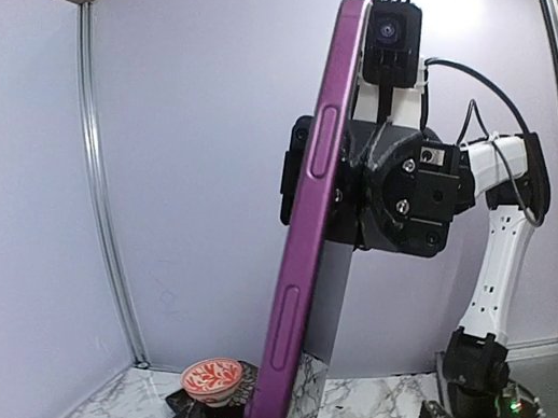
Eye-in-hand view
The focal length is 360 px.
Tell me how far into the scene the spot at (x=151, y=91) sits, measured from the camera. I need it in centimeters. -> 76.7 centimeters.
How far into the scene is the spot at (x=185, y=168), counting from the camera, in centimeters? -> 76.2 centimeters.
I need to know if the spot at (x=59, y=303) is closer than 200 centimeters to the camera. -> Yes.
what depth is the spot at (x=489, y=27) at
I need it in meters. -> 0.534 meters.
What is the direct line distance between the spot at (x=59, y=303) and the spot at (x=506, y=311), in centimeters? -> 83.0 centimeters.
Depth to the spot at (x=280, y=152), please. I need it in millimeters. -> 694 millimeters.
